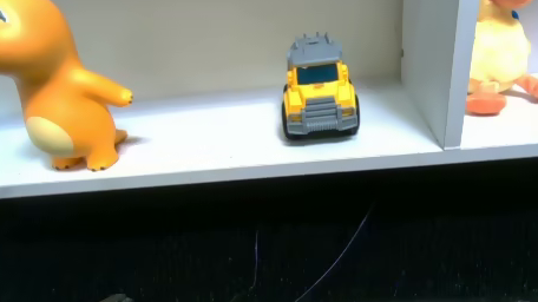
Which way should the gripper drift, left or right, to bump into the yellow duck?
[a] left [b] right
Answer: [b]
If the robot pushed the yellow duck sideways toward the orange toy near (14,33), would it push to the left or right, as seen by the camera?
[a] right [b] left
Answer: [b]
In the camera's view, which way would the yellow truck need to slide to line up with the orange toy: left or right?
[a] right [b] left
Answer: [b]
